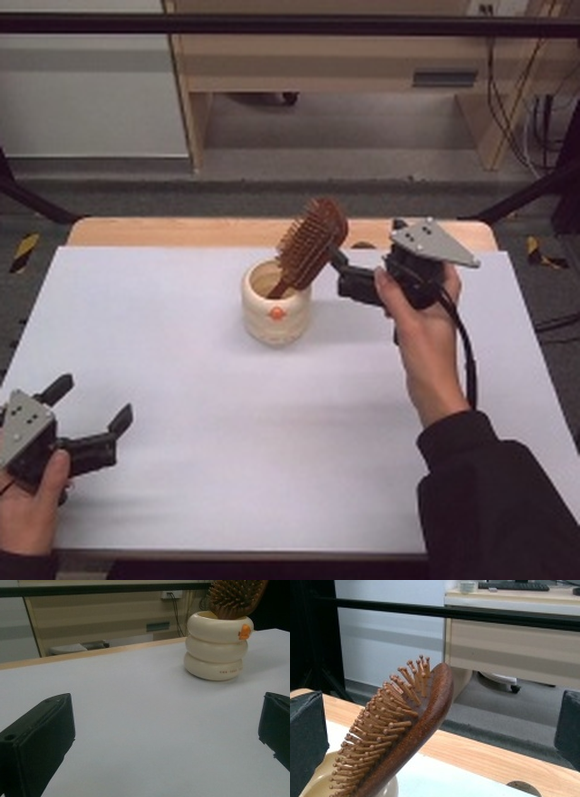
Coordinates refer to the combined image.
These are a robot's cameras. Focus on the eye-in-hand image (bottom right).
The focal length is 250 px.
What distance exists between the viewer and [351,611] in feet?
5.128

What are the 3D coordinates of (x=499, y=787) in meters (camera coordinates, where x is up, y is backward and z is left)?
(-0.132, -0.341, -0.085)

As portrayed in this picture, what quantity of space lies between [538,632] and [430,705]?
1207mm

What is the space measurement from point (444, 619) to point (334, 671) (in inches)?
29.13

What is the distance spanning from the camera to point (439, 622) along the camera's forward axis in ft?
4.514

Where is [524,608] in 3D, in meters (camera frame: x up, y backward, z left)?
(0.359, -1.141, -0.395)

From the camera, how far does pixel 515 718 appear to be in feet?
5.236

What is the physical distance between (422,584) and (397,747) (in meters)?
1.291

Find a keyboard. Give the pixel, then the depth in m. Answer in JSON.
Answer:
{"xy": [513, 586], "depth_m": 1.390}

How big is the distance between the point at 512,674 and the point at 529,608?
1.195ft

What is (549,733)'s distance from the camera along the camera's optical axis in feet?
4.881

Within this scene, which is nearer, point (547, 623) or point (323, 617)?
point (547, 623)

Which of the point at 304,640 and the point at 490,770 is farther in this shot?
the point at 304,640

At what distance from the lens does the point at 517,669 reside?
1343mm

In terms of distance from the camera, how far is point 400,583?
4.414ft

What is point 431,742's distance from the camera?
447 millimetres

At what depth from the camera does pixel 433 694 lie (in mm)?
150

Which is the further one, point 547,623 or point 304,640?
point 304,640
